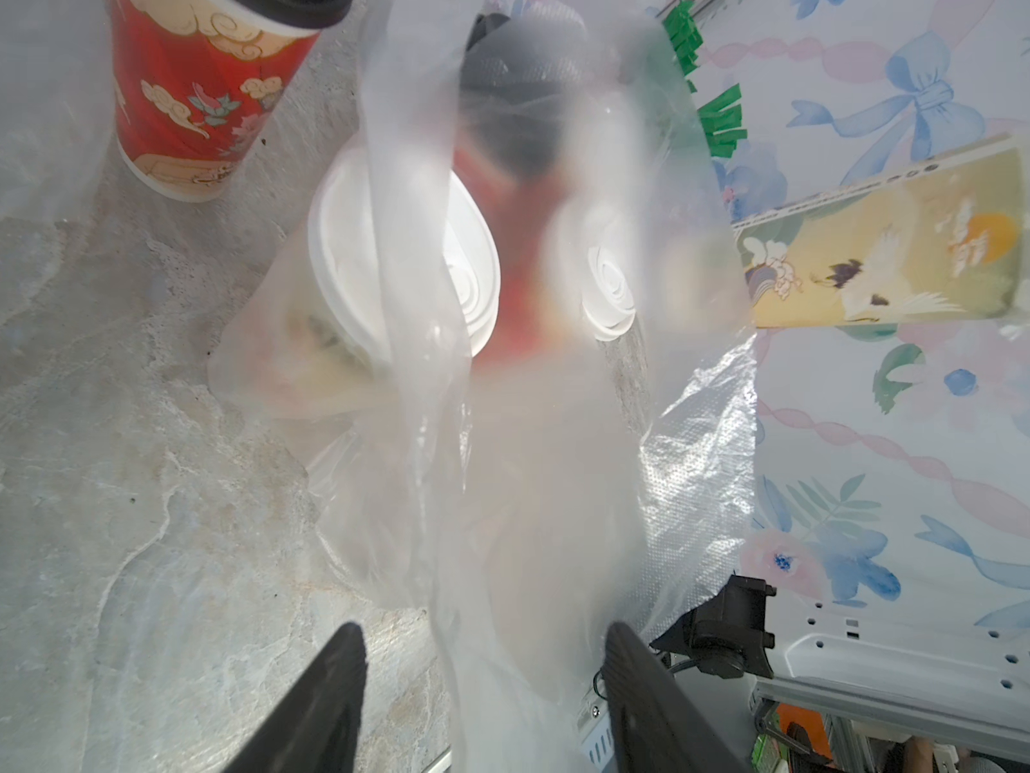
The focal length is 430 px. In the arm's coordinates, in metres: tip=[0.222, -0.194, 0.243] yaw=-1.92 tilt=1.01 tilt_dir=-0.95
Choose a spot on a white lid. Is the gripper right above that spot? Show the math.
White lid: at (340, 213)
Where the gripper would land: (232, 576)
Error right in the picture ≈ -0.025 m (measured parallel to the ground, though from here the point appears right of the landing spot)
Error up in the picture ≈ 0.123 m
Picture right, in the arm's axes = (cos(yaw), sin(yaw)) = (cos(-1.92), sin(-1.92)) = (-0.342, -0.940)
Picture up, in the arm's axes = (-sin(yaw), cos(yaw)) = (0.940, -0.342)
Move = error right × picture right + error up × picture up = -0.025 × (-0.342, -0.940) + 0.123 × (0.940, -0.342) = (0.124, -0.019) m
New position = tip + move = (0.222, -0.194) + (0.124, -0.019) = (0.346, -0.213) m
Length of the move = √(0.124² + (-0.019)²) = 0.125 m
Lined up (within 0.02 m)? 0.125 ≥ 0.02, so no
